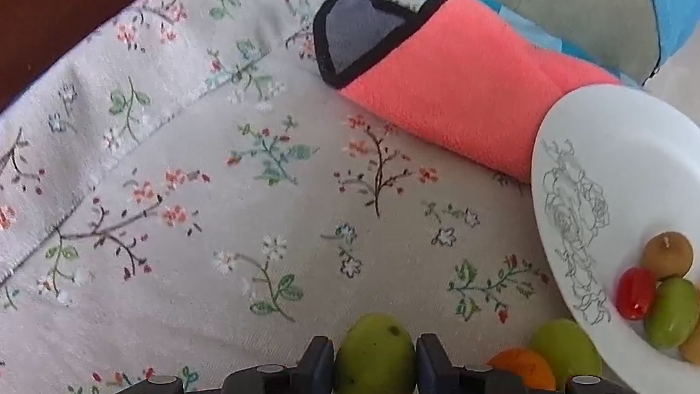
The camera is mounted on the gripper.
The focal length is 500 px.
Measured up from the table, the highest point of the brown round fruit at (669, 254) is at 3.1 centimetres.
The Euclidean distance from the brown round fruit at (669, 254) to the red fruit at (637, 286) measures 2.7 centimetres.
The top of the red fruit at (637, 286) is 2.2 centimetres above the table.
